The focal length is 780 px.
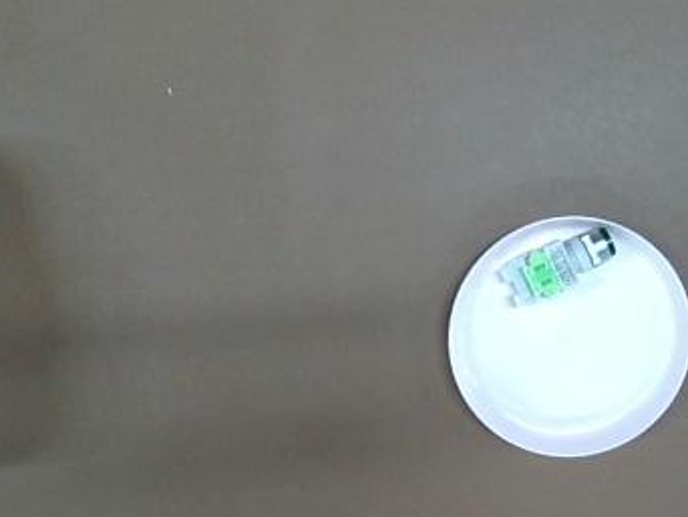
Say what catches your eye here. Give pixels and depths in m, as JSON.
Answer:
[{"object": "pink plate", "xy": [582, 375], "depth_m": 0.585}]

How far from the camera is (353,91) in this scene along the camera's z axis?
0.598m

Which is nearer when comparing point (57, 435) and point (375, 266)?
point (375, 266)

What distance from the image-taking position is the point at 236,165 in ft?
2.009

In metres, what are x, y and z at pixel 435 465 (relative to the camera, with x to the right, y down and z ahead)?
(0.073, 0.165, 0.606)

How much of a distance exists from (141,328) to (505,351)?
286 mm

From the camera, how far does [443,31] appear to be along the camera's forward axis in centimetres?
58.6

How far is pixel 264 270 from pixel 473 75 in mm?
217

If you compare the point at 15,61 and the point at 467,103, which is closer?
the point at 467,103

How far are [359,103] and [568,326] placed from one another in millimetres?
232

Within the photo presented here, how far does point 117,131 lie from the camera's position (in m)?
0.622

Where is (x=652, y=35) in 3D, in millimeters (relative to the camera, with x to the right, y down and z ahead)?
(228, -165, 567)

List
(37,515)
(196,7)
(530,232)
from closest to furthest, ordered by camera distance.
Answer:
1. (530,232)
2. (196,7)
3. (37,515)

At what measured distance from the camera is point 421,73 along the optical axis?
1.937ft

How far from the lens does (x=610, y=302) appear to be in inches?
22.79

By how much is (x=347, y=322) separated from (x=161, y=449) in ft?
0.598

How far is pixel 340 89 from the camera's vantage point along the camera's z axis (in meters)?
0.599

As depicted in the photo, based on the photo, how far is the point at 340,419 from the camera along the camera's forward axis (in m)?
0.614
